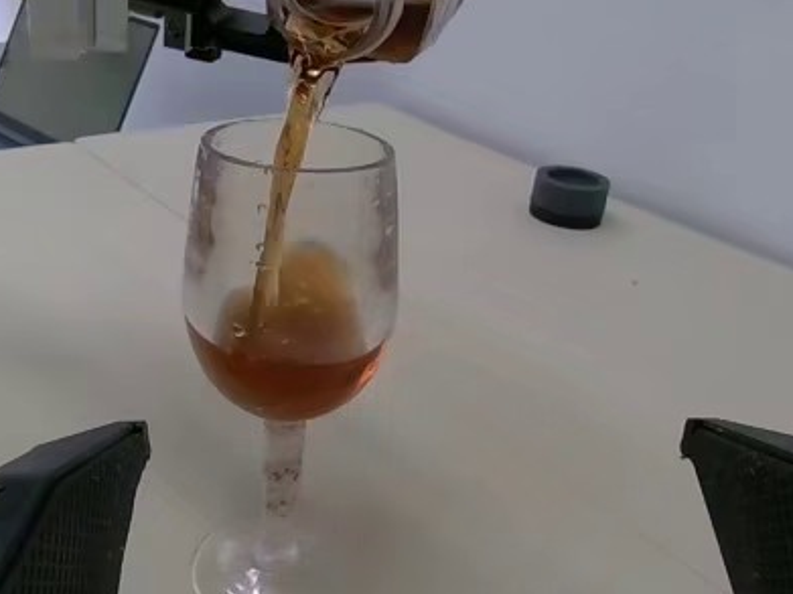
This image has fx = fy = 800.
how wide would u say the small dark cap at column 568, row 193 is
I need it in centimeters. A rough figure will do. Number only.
6
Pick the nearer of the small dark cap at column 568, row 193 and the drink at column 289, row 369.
drink
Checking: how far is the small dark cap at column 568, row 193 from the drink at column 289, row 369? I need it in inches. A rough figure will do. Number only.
19
